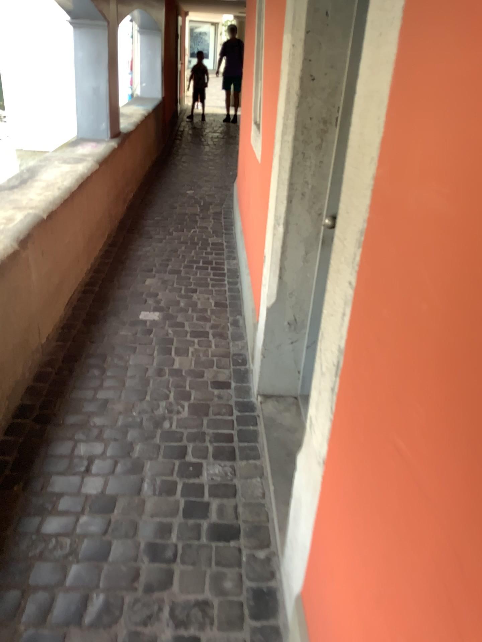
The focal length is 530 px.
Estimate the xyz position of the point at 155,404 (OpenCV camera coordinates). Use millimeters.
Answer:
(-369, 393, 2322)

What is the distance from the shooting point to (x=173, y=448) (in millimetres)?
2088

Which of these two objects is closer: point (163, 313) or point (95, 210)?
point (163, 313)

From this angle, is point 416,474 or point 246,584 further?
point 246,584

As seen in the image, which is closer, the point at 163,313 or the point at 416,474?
the point at 416,474

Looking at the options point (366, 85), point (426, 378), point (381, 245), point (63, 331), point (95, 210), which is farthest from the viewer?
point (95, 210)

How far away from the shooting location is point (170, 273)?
3.56 meters

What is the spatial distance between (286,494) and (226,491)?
217 millimetres

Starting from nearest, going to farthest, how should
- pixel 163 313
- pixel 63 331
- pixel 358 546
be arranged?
pixel 358 546 → pixel 63 331 → pixel 163 313

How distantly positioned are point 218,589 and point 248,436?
0.70 meters

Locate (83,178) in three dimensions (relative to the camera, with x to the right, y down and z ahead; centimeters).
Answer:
(-96, -83, 323)

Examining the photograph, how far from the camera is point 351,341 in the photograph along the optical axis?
93cm

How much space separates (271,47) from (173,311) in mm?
1677

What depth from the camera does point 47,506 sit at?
1.79 m

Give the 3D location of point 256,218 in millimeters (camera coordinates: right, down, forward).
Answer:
(89, -535, 2961)

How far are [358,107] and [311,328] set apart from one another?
52.6 inches

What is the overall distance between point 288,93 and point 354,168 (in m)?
1.02

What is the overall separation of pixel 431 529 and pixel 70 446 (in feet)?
5.72

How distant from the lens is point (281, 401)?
236cm

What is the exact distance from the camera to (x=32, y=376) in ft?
7.88

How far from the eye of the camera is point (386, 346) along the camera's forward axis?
2.40 ft

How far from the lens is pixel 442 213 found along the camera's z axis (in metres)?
0.56

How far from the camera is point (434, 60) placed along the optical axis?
618 mm
